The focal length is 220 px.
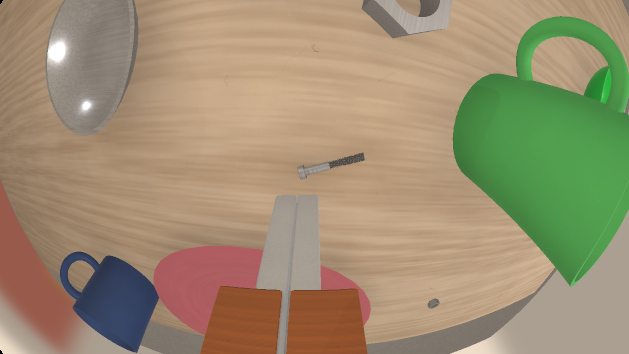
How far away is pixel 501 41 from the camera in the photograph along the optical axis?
3.57 inches

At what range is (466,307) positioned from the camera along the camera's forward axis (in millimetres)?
247

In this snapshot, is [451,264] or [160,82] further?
[451,264]

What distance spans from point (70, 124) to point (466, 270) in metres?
0.371

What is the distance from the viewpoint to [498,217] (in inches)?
6.28

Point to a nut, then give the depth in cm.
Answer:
(406, 22), 7.6 cm

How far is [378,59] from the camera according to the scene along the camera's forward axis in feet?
0.334

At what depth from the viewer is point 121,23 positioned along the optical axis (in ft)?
0.246

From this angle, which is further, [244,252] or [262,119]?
[244,252]

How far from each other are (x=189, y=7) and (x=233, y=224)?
140 millimetres

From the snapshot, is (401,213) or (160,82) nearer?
(160,82)

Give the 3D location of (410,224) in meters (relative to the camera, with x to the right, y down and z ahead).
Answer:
(0.071, 0.035, 0.154)

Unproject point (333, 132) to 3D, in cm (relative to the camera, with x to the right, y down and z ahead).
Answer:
(1.0, -2.4, 12.0)

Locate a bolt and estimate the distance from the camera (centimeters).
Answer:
(328, 164), 12.2 centimeters

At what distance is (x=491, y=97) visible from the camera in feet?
0.292

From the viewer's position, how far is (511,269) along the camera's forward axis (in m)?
0.213

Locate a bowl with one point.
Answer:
(101,64)

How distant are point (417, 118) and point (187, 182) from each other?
14.8 cm

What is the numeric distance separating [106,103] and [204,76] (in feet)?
0.237

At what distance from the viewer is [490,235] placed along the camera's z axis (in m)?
0.170

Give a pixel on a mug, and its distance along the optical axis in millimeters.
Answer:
[536, 153], 59 millimeters
